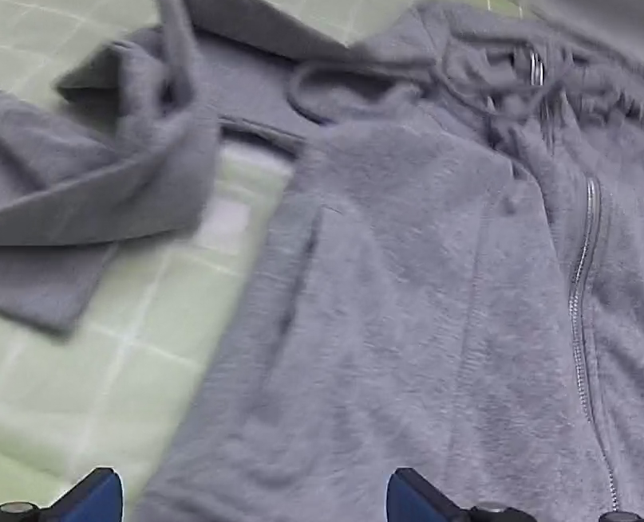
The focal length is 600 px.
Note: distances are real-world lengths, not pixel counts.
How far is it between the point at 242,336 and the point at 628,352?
0.21 meters

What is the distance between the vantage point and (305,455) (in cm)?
19.7

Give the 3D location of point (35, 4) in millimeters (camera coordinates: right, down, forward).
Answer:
(-171, -166, 314)

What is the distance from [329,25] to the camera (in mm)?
391

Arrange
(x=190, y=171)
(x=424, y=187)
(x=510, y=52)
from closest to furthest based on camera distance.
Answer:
1. (x=190, y=171)
2. (x=424, y=187)
3. (x=510, y=52)

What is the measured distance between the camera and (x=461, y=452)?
0.22m

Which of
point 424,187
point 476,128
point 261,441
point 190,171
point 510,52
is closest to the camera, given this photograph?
point 261,441

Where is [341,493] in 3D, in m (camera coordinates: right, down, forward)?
(0.008, 0.080, 0.193)

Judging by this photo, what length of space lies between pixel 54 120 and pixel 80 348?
0.320 ft

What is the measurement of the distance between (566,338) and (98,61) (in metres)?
0.25

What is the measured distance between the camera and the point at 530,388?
24.1cm

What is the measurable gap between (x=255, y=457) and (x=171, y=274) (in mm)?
87

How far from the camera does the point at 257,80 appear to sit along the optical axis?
32.3 cm

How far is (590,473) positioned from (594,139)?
0.29 metres

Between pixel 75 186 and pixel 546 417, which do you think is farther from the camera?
pixel 546 417

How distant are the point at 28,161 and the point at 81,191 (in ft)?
0.14

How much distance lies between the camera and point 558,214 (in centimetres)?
31.4

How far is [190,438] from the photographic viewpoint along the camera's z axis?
0.635 feet

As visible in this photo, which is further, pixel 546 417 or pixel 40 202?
pixel 546 417

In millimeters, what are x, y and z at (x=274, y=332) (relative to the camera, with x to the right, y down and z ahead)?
(-18, 27, 223)

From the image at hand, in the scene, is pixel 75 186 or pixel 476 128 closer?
pixel 75 186

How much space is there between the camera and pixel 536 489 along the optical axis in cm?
21.7

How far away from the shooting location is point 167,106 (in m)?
0.23
